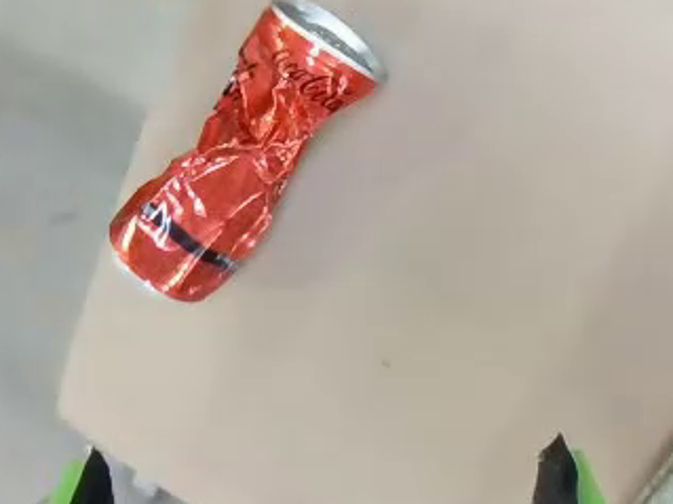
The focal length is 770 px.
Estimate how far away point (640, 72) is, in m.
0.27
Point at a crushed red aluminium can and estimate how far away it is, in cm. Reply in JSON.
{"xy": [195, 222], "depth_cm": 29.9}
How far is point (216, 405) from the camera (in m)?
0.37
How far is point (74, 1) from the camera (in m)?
1.25
